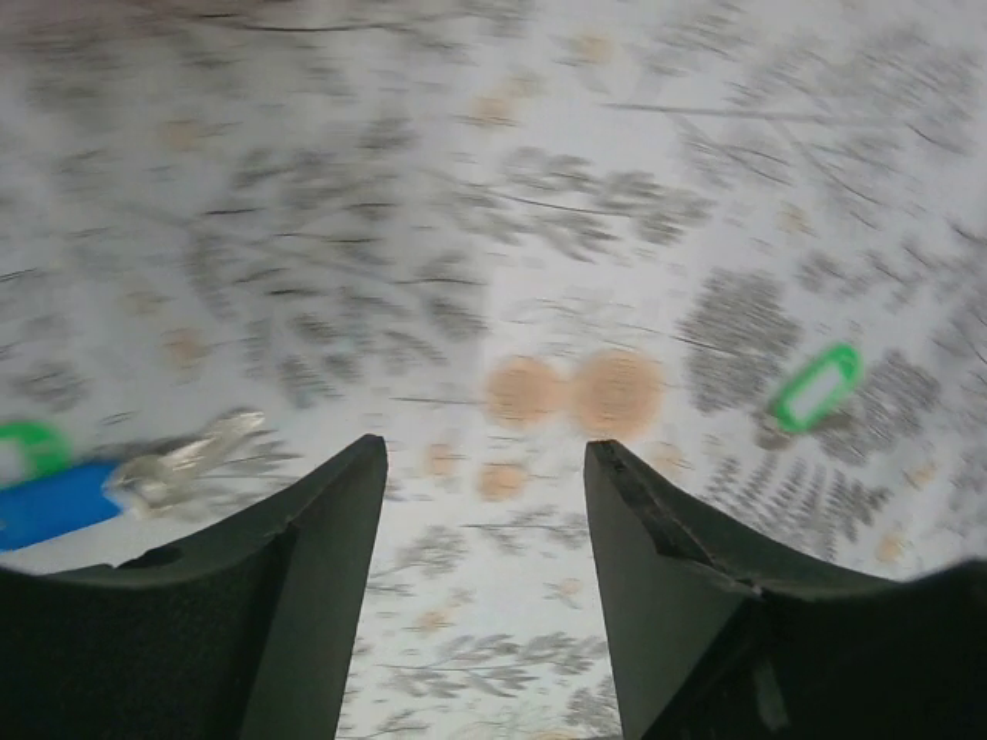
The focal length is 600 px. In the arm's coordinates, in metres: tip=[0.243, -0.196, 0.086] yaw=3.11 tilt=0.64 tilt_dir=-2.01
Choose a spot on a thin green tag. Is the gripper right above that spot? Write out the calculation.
Thin green tag: at (835, 373)
Going straight down, the gripper lands at: (425, 367)
Error right in the image ≈ 0.187 m
Error up in the image ≈ -0.016 m
Image right, in the arm's axes = (cos(yaw), sin(yaw)) = (cos(3.11), sin(3.11)) = (-1.000, 0.032)
Image up, in the arm's axes = (-sin(yaw), cos(yaw)) = (-0.032, -1.000)
Move = error right × image right + error up × image up = 0.187 × (-1.000, 0.032) + (-0.016) × (-0.032, -1.000) = (-0.186, 0.022) m
Goal = tip + move = (0.243, -0.196) + (-0.186, 0.022) = (0.057, -0.174) m
Distance to move = √((-0.186)² + 0.022²) = 0.187 m
Lined up (within 0.02 m)? 0.187 ≥ 0.02, so no
